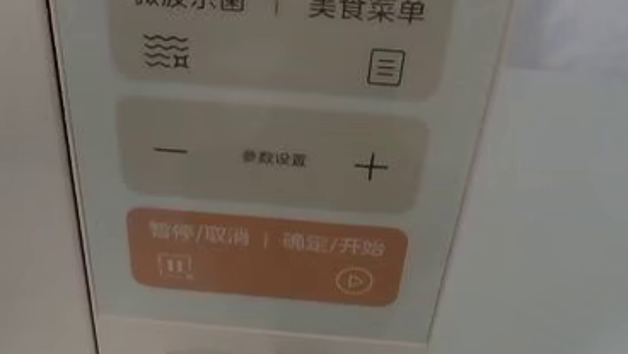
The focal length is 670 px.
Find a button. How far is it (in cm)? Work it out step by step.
Position in the image: (290, 158)
Endpoints: (119, 145), (422, 167)
Size in the image = √((422 − 119)² + (167 − 145)²) = 304 px
Real size ≈ 5.9 cm
Distance = focal length × real size ÷ size in the image = 670 × 5.9 ÷ 304 = 13.0 cm
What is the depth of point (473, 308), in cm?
25.3
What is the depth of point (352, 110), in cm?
12.3
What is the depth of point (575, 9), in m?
0.48
